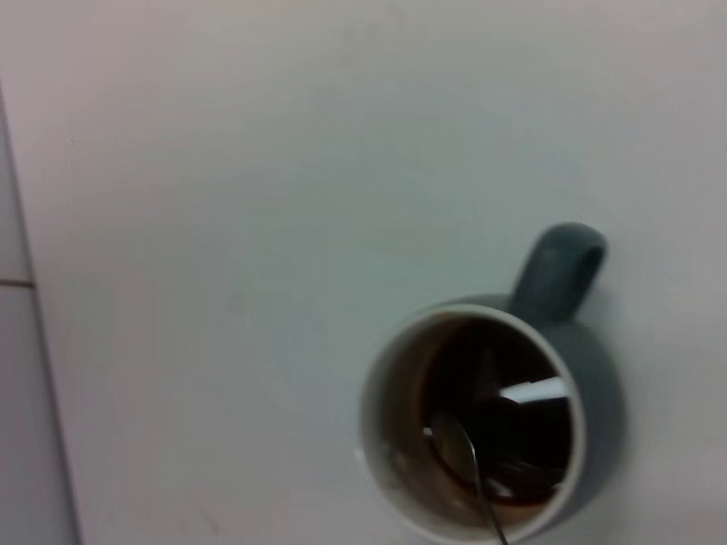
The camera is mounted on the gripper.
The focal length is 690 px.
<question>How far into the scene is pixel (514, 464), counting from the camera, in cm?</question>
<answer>29.7 centimeters.</answer>
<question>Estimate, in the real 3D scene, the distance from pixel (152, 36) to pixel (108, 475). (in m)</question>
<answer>0.261 meters.</answer>
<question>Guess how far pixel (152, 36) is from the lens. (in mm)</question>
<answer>418 millimeters.</answer>
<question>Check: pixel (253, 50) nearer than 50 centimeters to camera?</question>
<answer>Yep.</answer>
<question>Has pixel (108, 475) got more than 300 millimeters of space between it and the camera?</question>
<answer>Yep.</answer>
